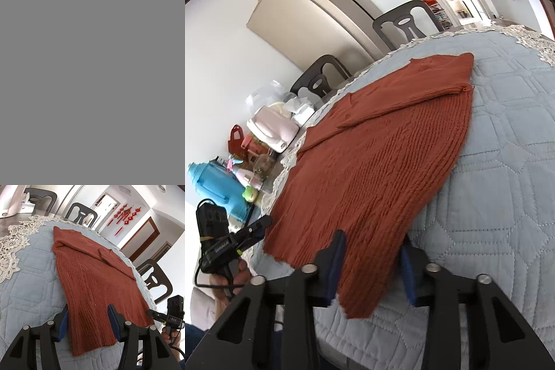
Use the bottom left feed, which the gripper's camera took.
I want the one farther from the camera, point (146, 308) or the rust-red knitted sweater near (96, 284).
Point (146, 308)
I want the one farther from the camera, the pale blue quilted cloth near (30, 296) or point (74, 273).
Point (74, 273)
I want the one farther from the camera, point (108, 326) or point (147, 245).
Point (147, 245)
